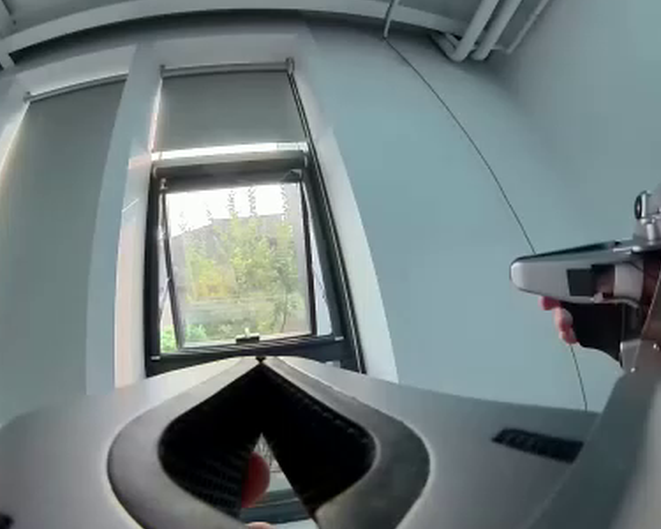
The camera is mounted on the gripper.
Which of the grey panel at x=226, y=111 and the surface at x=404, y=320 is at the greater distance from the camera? the grey panel at x=226, y=111
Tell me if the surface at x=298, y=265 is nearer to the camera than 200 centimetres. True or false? true
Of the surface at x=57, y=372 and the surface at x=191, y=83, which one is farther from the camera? the surface at x=191, y=83
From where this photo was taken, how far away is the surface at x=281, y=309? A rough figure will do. 129 centimetres
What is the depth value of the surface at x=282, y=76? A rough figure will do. 126 centimetres
